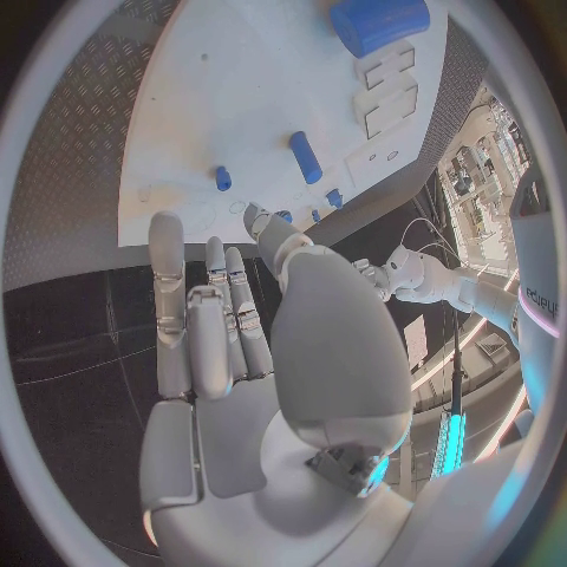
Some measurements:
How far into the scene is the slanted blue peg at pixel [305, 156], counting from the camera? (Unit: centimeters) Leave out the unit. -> 11.9
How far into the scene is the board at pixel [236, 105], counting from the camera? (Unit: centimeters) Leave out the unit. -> 8.6
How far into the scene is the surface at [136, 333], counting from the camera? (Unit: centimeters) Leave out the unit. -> 54.5
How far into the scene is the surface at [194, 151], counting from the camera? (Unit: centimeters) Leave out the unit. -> 10.3
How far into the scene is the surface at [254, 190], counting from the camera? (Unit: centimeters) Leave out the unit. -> 19.1
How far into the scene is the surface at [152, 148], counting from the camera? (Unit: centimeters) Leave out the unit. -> 7.9
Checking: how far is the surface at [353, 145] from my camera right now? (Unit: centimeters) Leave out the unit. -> 16.6
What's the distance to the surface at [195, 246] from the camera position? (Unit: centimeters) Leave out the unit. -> 25.4
